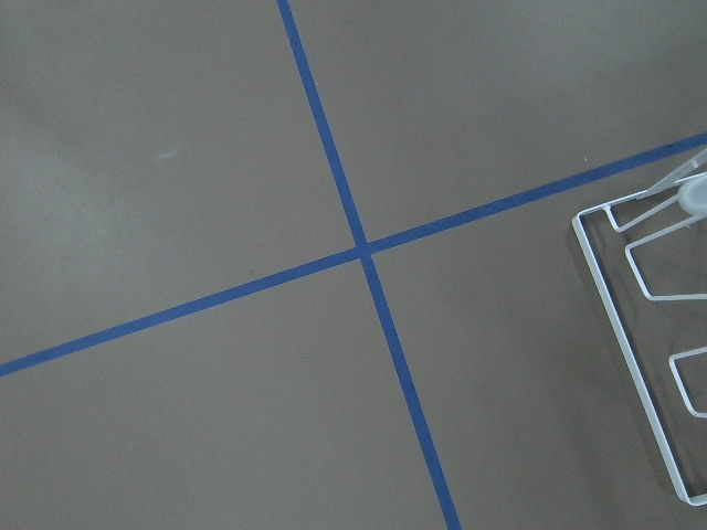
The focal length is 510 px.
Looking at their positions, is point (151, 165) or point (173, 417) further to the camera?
point (151, 165)

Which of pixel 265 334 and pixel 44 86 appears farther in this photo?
pixel 44 86

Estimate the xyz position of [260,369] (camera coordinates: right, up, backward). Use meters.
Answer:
(-0.079, -0.086, -0.431)

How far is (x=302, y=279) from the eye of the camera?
439 millimetres

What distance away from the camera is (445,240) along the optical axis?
1.415 ft

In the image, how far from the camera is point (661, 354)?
396mm

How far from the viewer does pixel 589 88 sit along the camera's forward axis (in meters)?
0.439

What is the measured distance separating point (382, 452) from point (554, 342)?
16.2 centimetres

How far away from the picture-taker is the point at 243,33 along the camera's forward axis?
0.485 metres

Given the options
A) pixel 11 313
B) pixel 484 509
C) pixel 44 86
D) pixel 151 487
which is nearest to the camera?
pixel 484 509

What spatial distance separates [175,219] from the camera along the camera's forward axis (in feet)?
1.515

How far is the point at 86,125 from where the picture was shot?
0.487 m

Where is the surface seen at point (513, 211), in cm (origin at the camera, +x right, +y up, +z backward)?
(13.3, 4.7, -42.9)

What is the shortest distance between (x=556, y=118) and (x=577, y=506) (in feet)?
1.024

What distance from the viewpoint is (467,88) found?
0.451 metres

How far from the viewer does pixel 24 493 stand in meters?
0.437

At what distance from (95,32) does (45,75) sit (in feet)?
0.212

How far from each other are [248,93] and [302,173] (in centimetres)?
9.5

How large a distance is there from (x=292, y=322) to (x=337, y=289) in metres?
0.048

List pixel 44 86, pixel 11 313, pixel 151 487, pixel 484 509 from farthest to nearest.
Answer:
pixel 44 86 → pixel 11 313 → pixel 151 487 → pixel 484 509

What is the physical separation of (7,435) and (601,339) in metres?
0.509

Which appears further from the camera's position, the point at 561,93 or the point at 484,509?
the point at 561,93

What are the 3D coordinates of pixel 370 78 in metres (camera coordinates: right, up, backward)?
(0.015, 0.170, -0.463)
